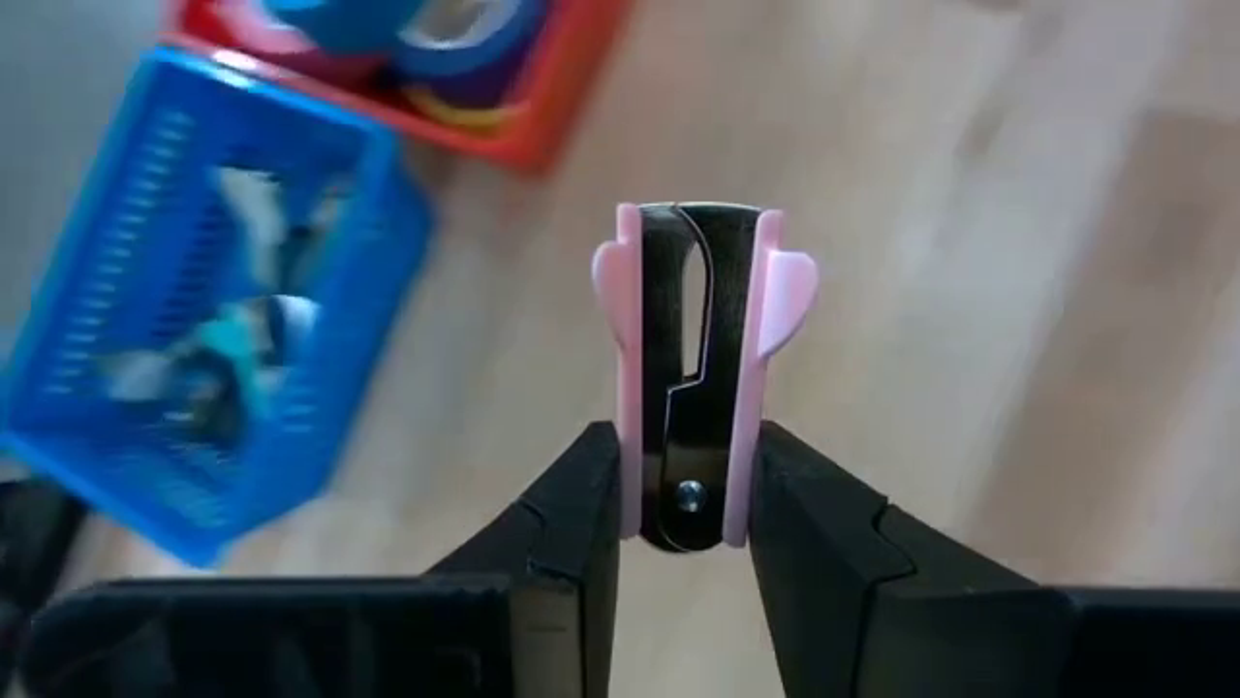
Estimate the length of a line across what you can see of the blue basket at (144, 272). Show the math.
Actual size ≈ 15.2 cm
Opposite edges: (126, 523), (305, 98)
Apparent size = √((305 − 126)² + (523 − 98)²) = 461 px
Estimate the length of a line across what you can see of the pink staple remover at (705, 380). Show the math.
Actual size ≈ 5.2 cm
Opposite edges: (705, 204), (705, 547)
Apparent size = 547 − 204 = 343 px
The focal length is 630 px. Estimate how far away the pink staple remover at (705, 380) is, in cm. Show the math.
Distance from the camera = focal length × actual size ÷ apparent size = 630 × 5.2 ÷ 343 = 9.6 cm
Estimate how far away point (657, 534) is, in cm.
9.7
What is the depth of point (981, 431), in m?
0.199
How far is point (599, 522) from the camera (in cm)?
7.5
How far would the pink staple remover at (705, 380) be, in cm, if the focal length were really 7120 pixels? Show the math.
Distance from the camera = focal length × actual size ÷ apparent size = 7120 × 5.2 ÷ 343 = 107.9 cm
